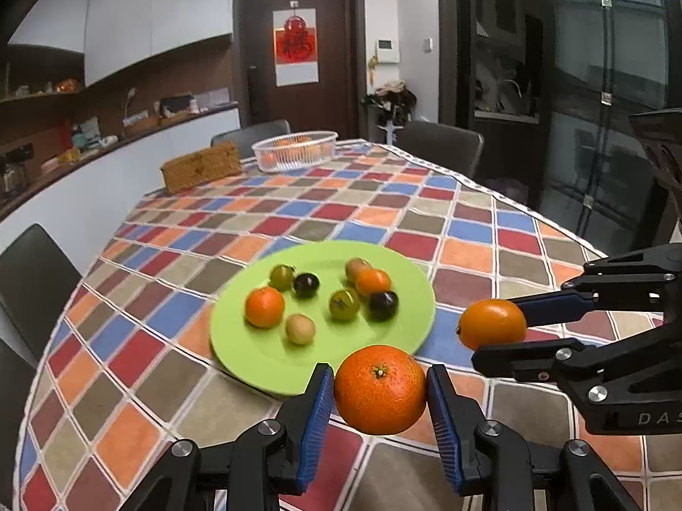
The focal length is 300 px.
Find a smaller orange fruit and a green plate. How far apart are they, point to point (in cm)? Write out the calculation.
Smaller orange fruit: pixel (265, 304), depth ≈ 26.1 cm
Green plate: pixel (259, 357), depth ≈ 23.8 cm
Difference across the image ≈ 4.4 cm
Depth difference = 26.1 − 23.8 = 2.3 cm
Straight-line distance = √(difference across the image² + depth difference²) = √(4.4² + 2.3²) = 5.0 cm
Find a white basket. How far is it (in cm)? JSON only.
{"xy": [303, 150], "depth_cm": 72.8}
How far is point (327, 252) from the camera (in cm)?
36.1
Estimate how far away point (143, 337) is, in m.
0.269
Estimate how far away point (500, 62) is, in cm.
206.4
